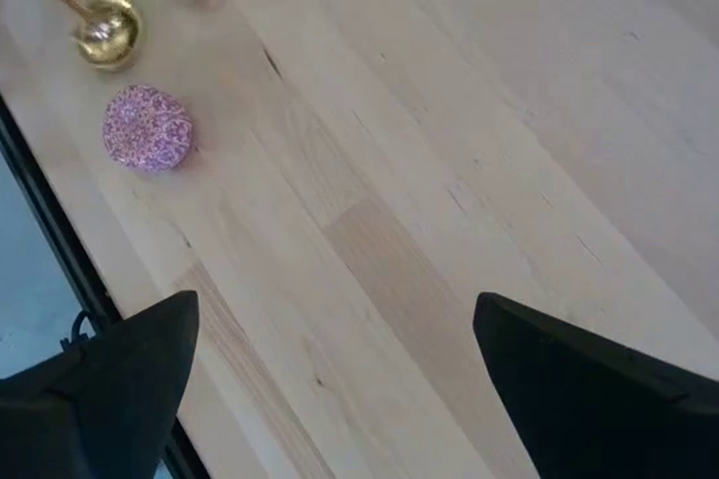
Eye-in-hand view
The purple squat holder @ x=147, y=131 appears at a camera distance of 31.0 cm.
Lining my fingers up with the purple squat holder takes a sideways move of 12.1 cm left.
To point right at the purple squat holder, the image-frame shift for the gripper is up.
